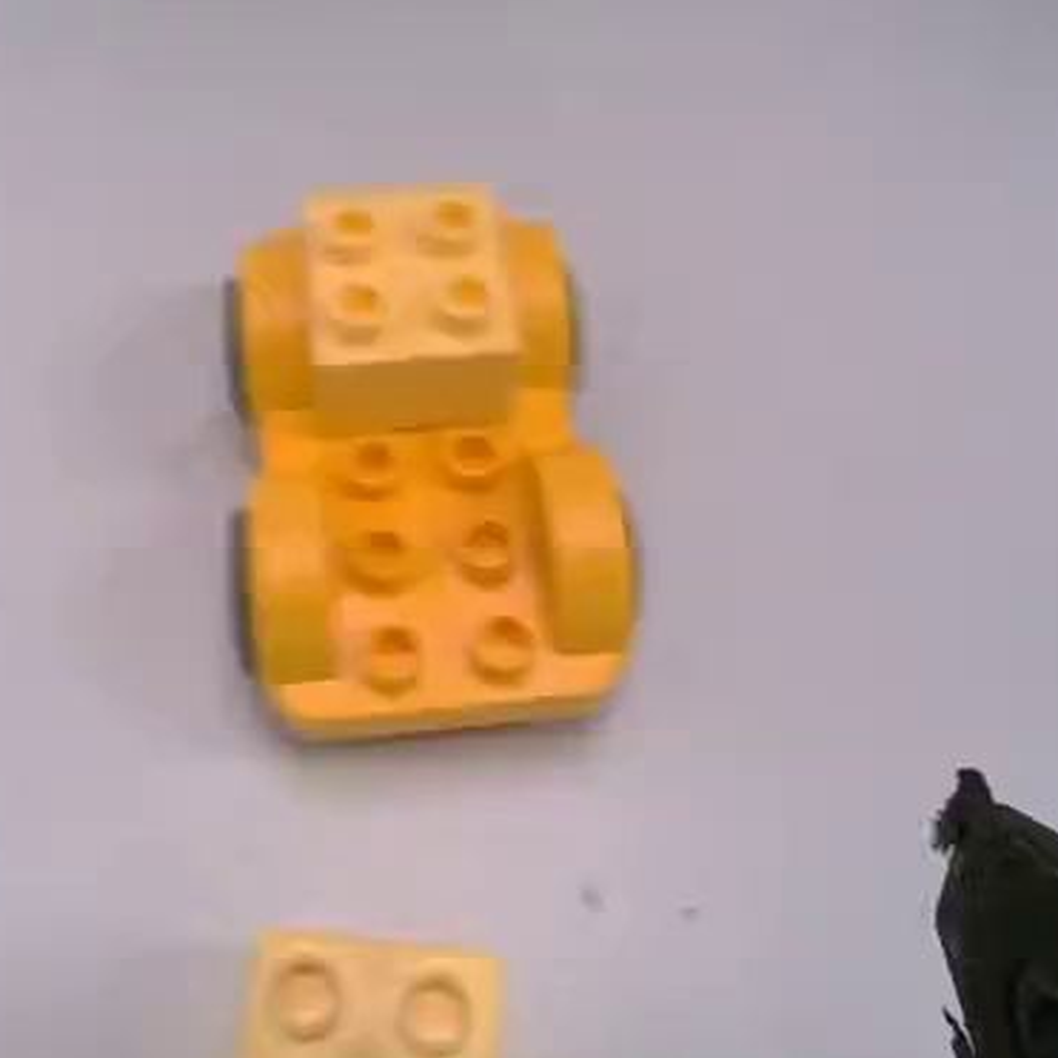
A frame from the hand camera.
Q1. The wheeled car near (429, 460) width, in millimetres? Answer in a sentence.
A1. The real-world width of the wheeled car near (429, 460) is close to 55 mm.

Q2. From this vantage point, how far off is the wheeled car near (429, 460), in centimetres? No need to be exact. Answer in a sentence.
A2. The camera is separated from the wheeled car near (429, 460) by 18 cm.

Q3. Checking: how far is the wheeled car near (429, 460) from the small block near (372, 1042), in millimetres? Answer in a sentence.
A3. The Euclidean distance from the wheeled car near (429, 460) to the small block near (372, 1042) measures 84 mm.

